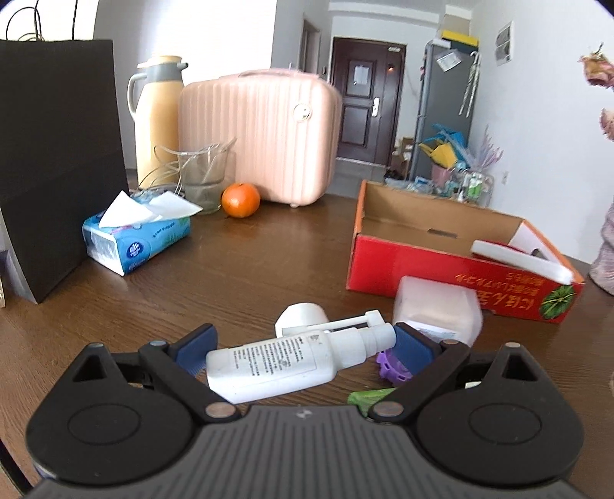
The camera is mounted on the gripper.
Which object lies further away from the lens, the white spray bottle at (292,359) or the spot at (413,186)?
The spot at (413,186) is further away.
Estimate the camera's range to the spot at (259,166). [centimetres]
I'd estimate 48.5 cm.
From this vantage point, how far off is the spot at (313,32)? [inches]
Somewhere near 120.1 in.
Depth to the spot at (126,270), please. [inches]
Roughly 11.9 in.
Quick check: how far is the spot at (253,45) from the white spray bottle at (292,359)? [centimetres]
Approximately 290.3 cm.
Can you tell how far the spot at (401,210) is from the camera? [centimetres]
The spot at (401,210) sits about 47.9 cm away.
